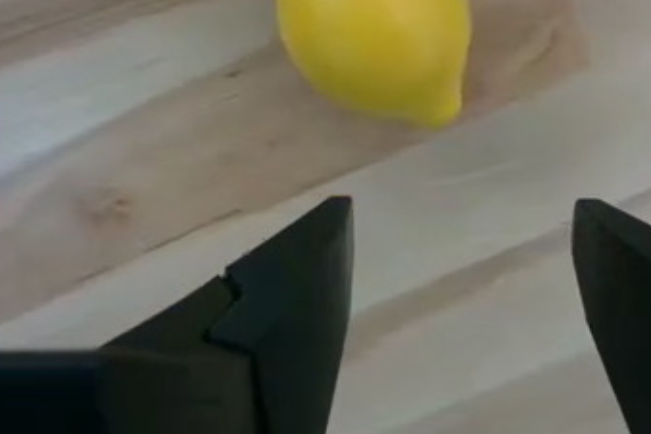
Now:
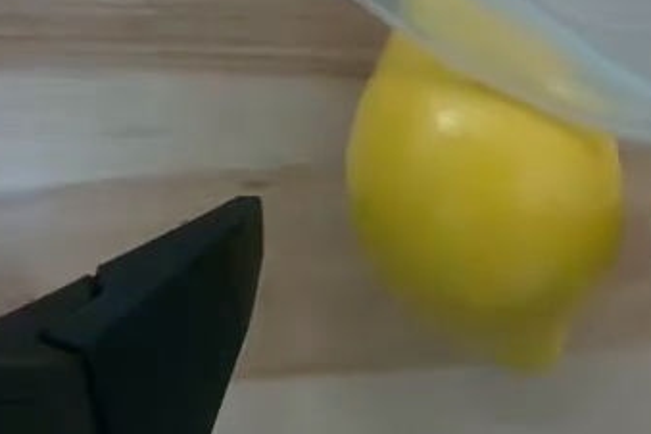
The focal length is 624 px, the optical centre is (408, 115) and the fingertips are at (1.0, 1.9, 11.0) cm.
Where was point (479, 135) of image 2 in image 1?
out of view
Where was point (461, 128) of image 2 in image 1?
out of view
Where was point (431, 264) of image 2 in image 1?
[355, 79]
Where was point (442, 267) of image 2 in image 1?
[362, 78]
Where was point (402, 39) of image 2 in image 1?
out of view
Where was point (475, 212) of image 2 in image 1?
[367, 38]
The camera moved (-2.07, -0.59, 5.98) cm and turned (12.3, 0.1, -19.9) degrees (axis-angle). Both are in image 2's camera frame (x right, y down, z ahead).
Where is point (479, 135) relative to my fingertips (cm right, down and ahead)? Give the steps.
Match in image 1: out of view, so can't triangulate
Depth by eye ≈ 10.5 cm
Right of the camera = (x - centre x) * depth / focal length = (479 - 408) * 10.5 / 624 = 1.2 cm
Down from the camera = (y - centre y) * depth / focal length = (135 - 115) * 10.5 / 624 = 0.3 cm
From the fingertips = (right, down, depth) - fingertips = (1.2, 0.3, 10.5) - (1.0, 1.9, 11.0) = (0.2, -1.6, -0.5) cm
Would the fingertips close on that exact spot? maybe
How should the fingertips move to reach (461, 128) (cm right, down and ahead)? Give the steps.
Match in image 1: out of view, so can't triangulate
Depth by eye ≈ 10.6 cm
Right of the camera = (x - centre x) * depth / focal length = (461 - 408) * 10.6 / 624 = 0.9 cm
Down from the camera = (y - centre y) * depth / focal length = (128 - 115) * 10.6 / 624 = 0.2 cm
From the fingertips = (right, down, depth) - fingertips = (0.9, 0.2, 10.6) - (1.0, 1.9, 11.0) = (-0.1, -1.7, -0.4) cm
Would the fingertips close on that exact spot? maybe
